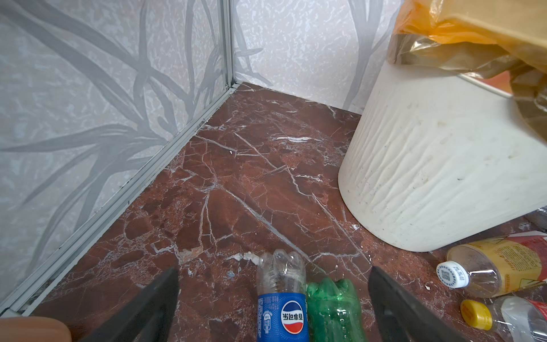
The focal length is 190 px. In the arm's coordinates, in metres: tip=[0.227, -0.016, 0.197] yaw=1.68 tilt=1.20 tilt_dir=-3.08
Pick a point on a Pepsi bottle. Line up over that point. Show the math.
Pepsi bottle: at (281, 313)
Where the gripper would land: (251, 325)
Error right in the picture ≈ 0.028 m
Error up in the picture ≈ 0.004 m
Picture right, in the arm's axes = (cos(yaw), sin(yaw)) = (cos(1.68), sin(1.68)) = (-0.109, 0.994)
Picture up, in the arm's axes = (-sin(yaw), cos(yaw)) = (-0.994, -0.109)
Move = error right × picture right + error up × picture up = 0.028 × (-0.109, 0.994) + 0.004 × (-0.994, -0.109) = (-0.007, 0.027) m
New position = tip + move = (0.227, -0.016) + (-0.007, 0.027) = (0.220, 0.011) m
Distance to move = √((-0.007)² + 0.027²) = 0.028 m
Lined up already (within 0.02 m)? 0.028 ≥ 0.02, so no
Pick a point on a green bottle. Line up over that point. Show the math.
Green bottle: at (331, 308)
Where the gripper would land: (251, 325)
Error right in the picture ≈ 0.086 m
Error up in the picture ≈ 0.010 m
Picture right, in the arm's axes = (cos(yaw), sin(yaw)) = (cos(1.68), sin(1.68)) = (-0.109, 0.994)
Picture up, in the arm's axes = (-sin(yaw), cos(yaw)) = (-0.994, -0.109)
Move = error right × picture right + error up × picture up = 0.086 × (-0.109, 0.994) + 0.010 × (-0.994, -0.109) = (-0.019, 0.084) m
New position = tip + move = (0.227, -0.016) + (-0.019, 0.084) = (0.208, 0.068) m
Distance to move = √((-0.019)² + 0.084²) = 0.086 m
Lined up already (within 0.02 m)? 0.086 ≥ 0.02, so no
